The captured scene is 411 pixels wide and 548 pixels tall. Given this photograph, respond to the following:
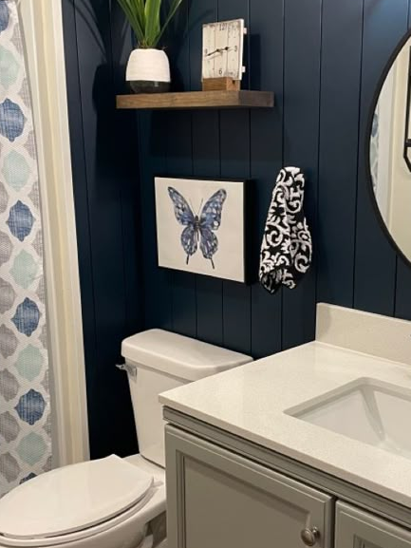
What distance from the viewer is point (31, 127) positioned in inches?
89.6

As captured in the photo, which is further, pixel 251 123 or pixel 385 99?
pixel 251 123

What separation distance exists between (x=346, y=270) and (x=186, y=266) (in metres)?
0.62

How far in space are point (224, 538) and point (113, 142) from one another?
4.55 feet

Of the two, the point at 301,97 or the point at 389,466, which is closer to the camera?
the point at 389,466

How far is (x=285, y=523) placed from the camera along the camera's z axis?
1.37 metres

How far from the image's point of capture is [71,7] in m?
2.22

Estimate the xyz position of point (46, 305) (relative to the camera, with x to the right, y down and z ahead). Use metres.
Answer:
(-0.53, 0.11, 2.39)

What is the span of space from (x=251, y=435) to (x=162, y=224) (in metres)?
1.11

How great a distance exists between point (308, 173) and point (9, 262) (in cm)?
101

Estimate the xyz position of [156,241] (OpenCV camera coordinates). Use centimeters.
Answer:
(-17, -11, 245)

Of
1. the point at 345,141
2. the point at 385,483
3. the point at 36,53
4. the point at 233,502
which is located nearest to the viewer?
the point at 385,483

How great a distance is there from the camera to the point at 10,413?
2384 millimetres

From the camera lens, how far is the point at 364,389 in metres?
1.67

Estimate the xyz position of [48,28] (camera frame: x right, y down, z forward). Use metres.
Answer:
(-0.48, -0.75, 2.22)

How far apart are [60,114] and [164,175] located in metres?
0.37

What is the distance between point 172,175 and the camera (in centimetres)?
233

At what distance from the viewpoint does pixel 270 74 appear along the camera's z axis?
1.97m

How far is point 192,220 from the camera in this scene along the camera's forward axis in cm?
225

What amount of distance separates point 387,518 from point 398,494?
66mm

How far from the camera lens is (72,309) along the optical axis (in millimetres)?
2387

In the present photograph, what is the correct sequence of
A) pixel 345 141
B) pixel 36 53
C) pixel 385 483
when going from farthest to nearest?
pixel 36 53, pixel 345 141, pixel 385 483
